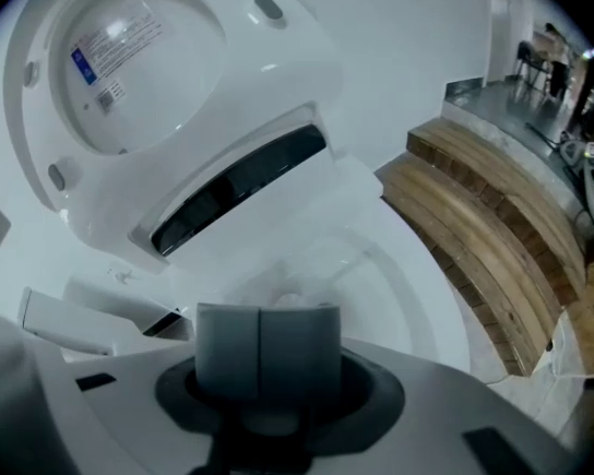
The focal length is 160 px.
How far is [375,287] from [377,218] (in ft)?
0.466

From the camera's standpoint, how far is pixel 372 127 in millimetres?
533

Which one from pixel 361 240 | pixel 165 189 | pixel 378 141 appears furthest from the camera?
pixel 378 141

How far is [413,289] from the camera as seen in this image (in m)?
0.189

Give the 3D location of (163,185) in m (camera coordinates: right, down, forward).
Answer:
(-0.150, -0.063, 0.151)

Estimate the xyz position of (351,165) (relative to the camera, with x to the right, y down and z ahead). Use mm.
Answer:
(89, -118, 257)

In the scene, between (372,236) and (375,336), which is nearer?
(372,236)

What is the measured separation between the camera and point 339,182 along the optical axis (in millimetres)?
251

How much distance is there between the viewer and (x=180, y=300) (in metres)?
0.236

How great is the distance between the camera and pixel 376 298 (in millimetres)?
305

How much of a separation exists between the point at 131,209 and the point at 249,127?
0.551ft

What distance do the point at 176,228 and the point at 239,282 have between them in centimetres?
12.3

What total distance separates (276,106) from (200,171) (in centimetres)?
11.6

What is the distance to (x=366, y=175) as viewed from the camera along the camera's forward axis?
0.254m

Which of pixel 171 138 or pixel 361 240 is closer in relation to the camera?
pixel 171 138

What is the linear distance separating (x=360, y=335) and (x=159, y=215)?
1.467ft

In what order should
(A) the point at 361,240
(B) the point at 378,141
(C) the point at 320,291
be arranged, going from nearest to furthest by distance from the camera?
(A) the point at 361,240 → (C) the point at 320,291 → (B) the point at 378,141

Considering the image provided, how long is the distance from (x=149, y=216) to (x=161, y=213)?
17mm

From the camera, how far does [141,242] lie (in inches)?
7.13

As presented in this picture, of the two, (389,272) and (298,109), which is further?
(389,272)

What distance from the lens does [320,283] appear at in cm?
37.6

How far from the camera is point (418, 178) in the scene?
2.015 ft

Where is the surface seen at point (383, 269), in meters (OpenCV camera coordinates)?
(0.149, 0.052, 0.263)
